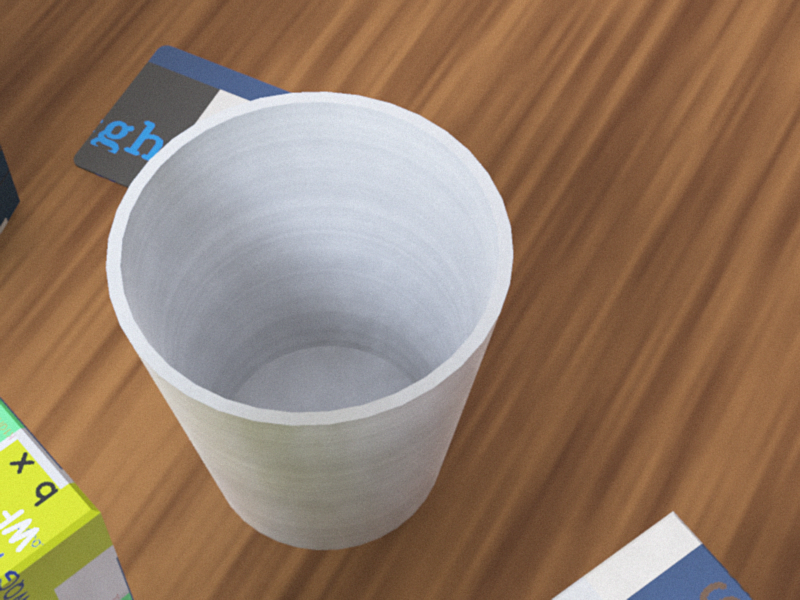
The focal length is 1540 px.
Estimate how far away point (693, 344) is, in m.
0.432
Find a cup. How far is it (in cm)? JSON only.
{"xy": [313, 304], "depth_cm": 41.4}
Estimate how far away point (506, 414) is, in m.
0.419
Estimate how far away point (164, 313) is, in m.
0.367
